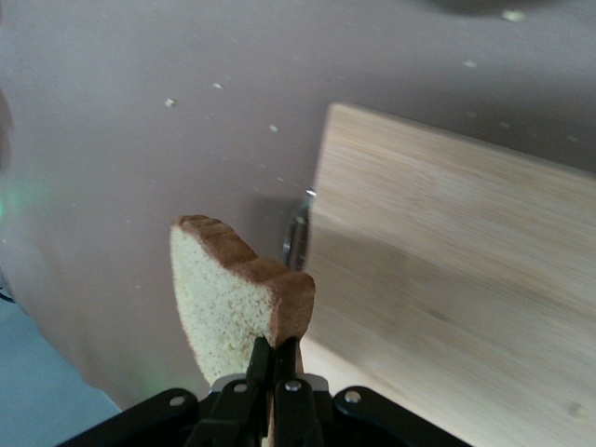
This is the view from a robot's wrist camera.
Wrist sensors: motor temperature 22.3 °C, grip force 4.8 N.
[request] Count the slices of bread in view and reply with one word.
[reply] One
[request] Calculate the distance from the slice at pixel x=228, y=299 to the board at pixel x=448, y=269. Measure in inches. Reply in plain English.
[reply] Roughly 5.1 in in a straight line.
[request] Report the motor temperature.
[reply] 22.3 °C
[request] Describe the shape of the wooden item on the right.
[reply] It is a flat rectangular board with slightly rounded corners.
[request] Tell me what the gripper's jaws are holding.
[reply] A slice of bread is held between the gripper's black jaws.
